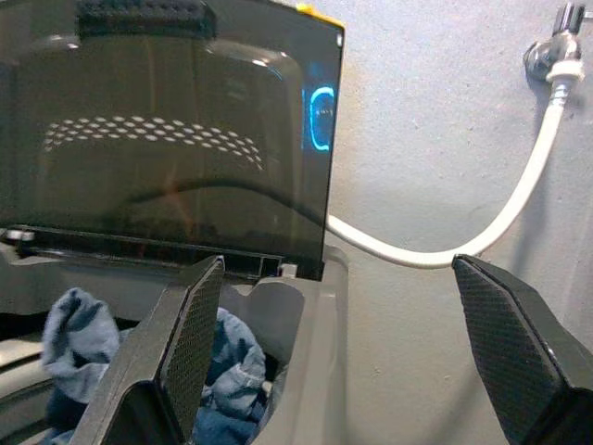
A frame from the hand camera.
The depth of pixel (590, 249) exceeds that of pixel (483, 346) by 0.438 m.
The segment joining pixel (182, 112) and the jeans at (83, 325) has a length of 0.262 m.
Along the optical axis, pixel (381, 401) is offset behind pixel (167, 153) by 0.209 m.
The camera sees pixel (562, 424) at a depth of 0.068 m.
